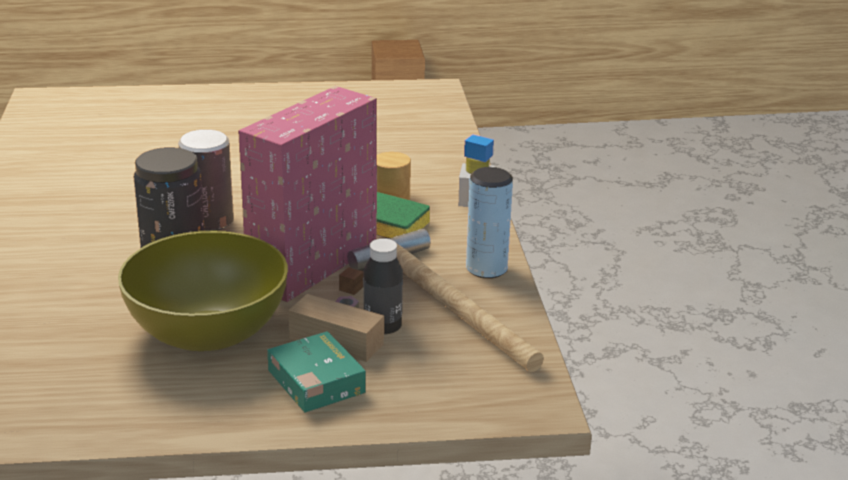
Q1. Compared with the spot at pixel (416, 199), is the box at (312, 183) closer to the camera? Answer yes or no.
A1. yes

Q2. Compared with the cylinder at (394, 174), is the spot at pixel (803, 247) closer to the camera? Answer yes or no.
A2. no

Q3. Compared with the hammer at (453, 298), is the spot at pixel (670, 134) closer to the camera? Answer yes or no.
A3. no

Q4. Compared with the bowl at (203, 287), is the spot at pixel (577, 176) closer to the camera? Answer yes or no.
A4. no

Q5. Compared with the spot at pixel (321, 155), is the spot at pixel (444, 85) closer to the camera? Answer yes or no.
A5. no

